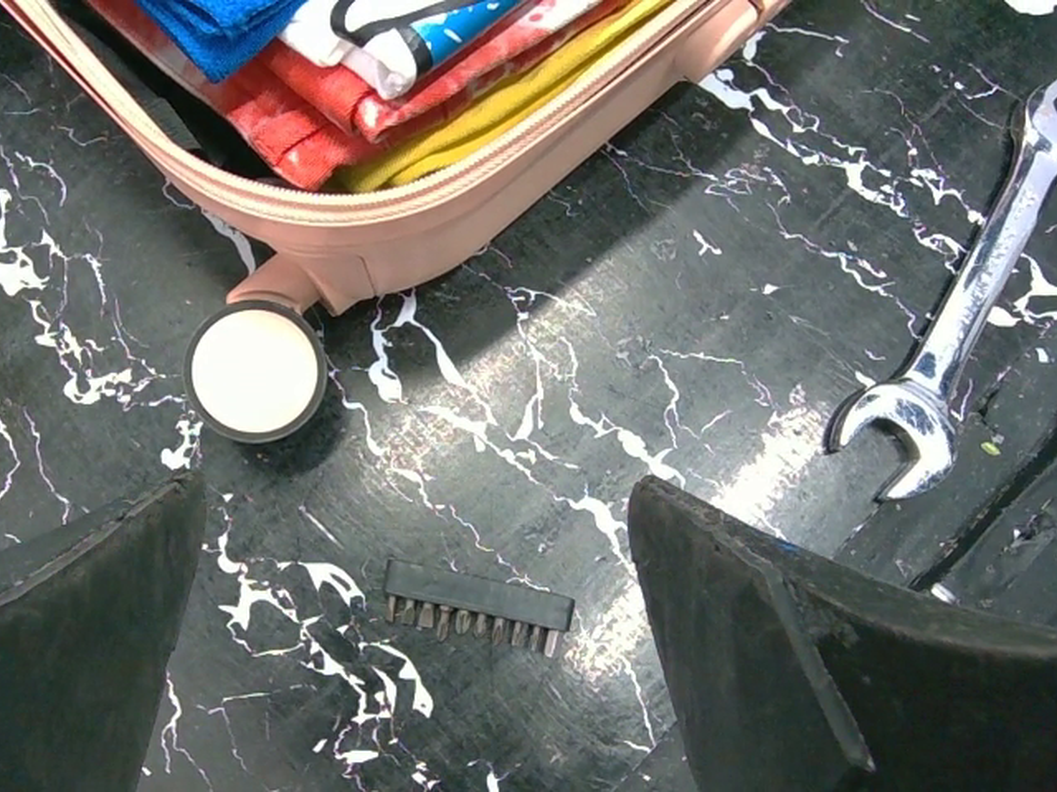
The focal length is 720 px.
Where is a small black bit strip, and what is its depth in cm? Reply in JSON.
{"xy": [445, 601], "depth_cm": 28.7}
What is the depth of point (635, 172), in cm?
33.8
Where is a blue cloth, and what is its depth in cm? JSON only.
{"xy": [212, 40], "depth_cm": 23.8}
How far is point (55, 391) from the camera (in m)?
0.323
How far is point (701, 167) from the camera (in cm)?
33.8
